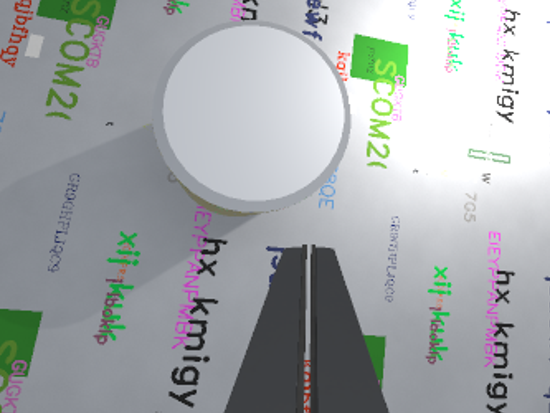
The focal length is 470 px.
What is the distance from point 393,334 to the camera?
0.29 m

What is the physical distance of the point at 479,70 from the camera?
30.1cm

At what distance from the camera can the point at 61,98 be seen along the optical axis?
26.7 centimetres

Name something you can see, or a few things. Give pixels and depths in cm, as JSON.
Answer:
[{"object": "can", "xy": [250, 118], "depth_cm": 16.9}]

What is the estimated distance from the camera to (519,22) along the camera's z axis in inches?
12.06

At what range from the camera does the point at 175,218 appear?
0.896 feet

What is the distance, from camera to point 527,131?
30.4 cm

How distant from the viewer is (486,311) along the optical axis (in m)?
0.30
